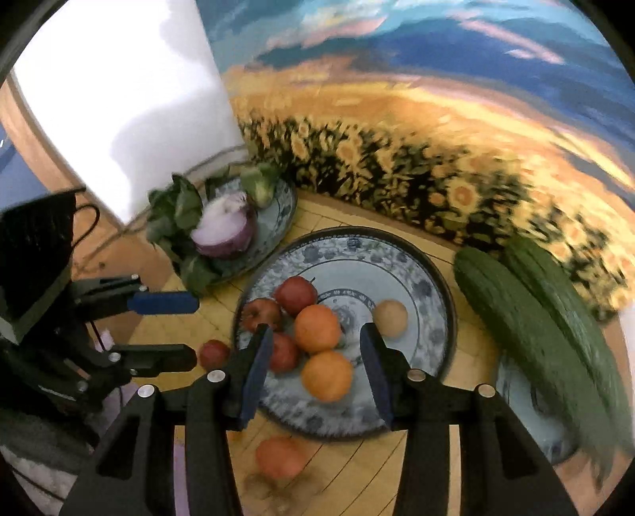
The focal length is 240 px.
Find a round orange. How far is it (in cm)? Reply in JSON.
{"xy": [318, 332], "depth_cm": 15.9}
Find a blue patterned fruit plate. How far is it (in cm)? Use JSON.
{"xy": [360, 267], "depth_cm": 21.0}
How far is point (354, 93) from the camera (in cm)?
15.8
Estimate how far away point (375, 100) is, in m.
0.15
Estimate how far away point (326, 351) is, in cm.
15.7
